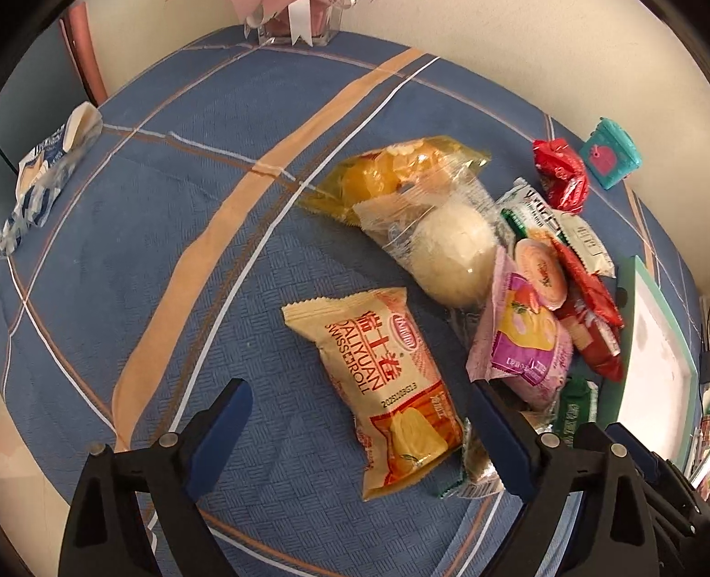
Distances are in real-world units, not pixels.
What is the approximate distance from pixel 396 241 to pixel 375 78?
0.256m

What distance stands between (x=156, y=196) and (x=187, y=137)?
0.234 ft

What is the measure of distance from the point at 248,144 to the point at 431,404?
224 millimetres

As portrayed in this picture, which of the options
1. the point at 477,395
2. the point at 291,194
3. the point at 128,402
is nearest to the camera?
the point at 477,395

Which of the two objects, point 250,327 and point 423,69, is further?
point 423,69

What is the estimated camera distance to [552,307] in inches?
5.43

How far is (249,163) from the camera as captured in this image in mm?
187

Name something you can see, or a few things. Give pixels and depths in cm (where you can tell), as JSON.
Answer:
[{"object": "blue-and-white wrapper", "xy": [44, 174]}, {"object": "orange Swiss roll packet", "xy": [385, 379], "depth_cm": 11.2}, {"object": "pink Swiss roll packet", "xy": [522, 343], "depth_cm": 10.9}]

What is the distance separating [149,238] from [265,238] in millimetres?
91

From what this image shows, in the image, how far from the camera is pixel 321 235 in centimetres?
17.1

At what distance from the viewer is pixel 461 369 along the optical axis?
15.1cm

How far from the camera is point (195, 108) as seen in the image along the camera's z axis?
0.213 meters

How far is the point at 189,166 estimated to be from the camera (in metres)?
0.182

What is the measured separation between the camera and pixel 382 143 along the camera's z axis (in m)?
0.210

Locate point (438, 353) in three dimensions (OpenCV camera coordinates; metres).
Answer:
(0.049, 0.037, 0.154)

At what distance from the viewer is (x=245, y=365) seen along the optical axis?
13.9 centimetres

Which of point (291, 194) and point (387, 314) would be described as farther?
point (291, 194)

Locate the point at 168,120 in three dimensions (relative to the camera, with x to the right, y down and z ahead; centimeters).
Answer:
(-19.4, -18.0, 20.5)
